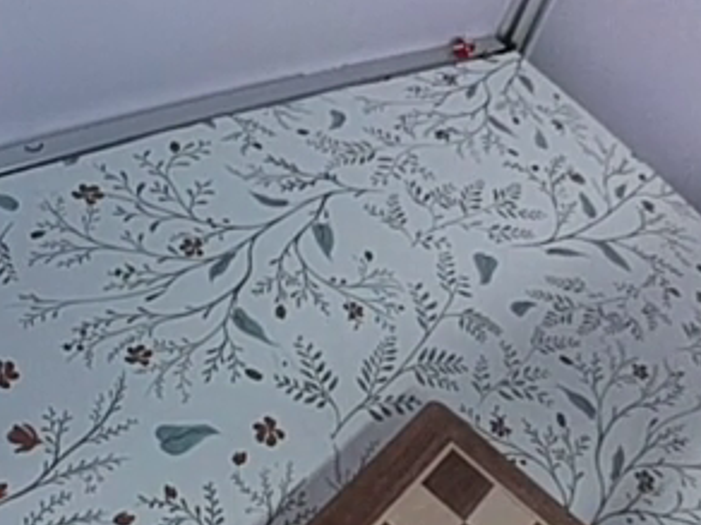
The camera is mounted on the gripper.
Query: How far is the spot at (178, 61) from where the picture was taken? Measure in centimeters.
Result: That's 58.1 cm.
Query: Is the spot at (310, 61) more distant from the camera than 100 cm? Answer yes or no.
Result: No.
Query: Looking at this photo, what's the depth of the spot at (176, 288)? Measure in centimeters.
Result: Roughly 46.8 cm.
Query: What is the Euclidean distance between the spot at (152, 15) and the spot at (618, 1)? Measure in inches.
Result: It's about 19.4 in.
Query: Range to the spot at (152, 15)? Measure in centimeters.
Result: The depth is 53.0 cm.
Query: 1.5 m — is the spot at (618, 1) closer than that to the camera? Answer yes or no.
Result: Yes.
